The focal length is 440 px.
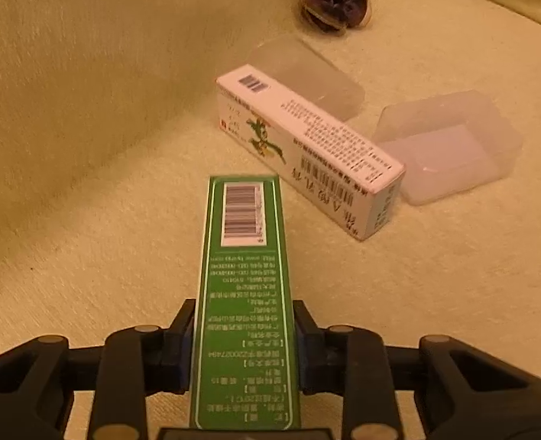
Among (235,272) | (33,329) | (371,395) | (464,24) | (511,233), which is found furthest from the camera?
(464,24)

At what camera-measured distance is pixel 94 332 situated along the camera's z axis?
0.673 ft

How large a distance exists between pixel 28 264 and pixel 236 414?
0.621 ft

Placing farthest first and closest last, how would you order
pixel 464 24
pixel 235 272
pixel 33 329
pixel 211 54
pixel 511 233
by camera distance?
1. pixel 464 24
2. pixel 211 54
3. pixel 511 233
4. pixel 33 329
5. pixel 235 272

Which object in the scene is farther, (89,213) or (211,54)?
(211,54)

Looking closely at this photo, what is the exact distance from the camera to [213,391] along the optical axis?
99mm

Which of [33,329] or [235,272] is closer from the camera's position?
[235,272]

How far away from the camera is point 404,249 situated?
0.23 m

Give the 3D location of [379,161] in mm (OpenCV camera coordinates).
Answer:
(55, -29, 217)

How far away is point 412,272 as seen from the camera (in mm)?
226

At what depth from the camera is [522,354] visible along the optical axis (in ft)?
0.63

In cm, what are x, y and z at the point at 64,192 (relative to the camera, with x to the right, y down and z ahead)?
(-12.8, -1.6, 25.6)

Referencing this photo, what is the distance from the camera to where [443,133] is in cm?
28.6

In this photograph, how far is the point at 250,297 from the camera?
12.2 cm

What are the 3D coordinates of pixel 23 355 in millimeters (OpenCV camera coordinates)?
(-52, 30, 80)

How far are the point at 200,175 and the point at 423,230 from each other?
0.14m

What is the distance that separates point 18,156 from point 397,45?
316 mm

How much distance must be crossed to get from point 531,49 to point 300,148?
0.33 meters

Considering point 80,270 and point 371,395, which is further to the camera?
point 80,270

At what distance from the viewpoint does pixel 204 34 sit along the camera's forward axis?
28.0cm

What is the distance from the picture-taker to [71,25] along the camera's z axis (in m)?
0.19

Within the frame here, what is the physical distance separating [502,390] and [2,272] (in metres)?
0.25

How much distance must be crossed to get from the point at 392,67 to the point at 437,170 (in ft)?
0.39
